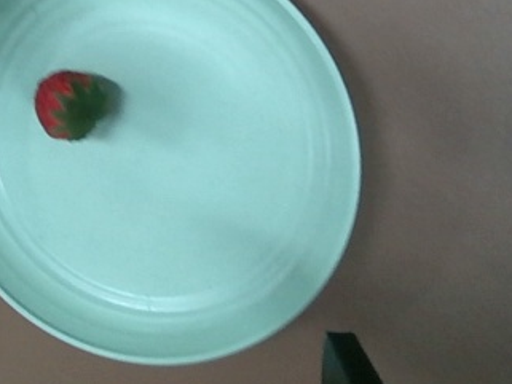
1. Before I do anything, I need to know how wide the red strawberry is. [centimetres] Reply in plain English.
Something like 3.2 centimetres.
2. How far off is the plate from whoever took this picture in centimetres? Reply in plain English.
Close to 30.2 centimetres.
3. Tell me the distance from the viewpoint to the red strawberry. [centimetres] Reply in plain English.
About 26.6 centimetres.
